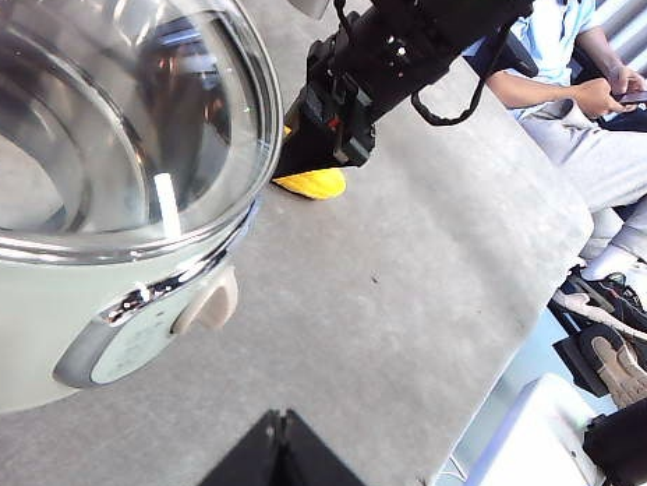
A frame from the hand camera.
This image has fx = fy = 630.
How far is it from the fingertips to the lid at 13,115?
That's about 29 centimeters.

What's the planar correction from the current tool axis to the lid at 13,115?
The gripper should go 14 centimeters to the left and 5 centimeters up.

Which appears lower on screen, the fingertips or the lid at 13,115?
In the frame, the fingertips appear lower than the lid at 13,115.

